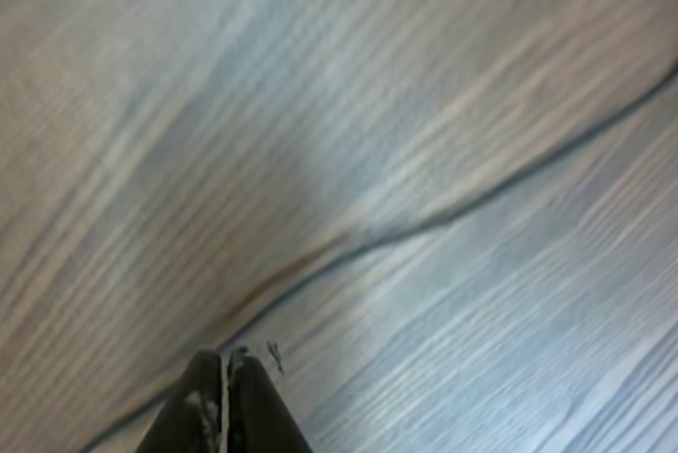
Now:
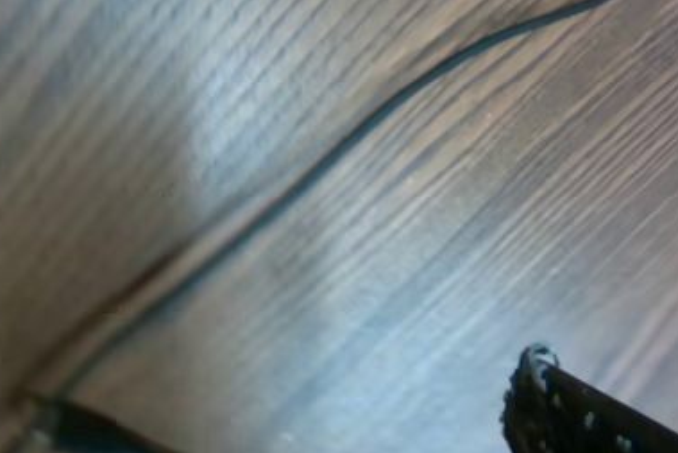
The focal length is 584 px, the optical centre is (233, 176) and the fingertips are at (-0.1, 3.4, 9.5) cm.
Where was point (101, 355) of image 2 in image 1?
[87, 448]
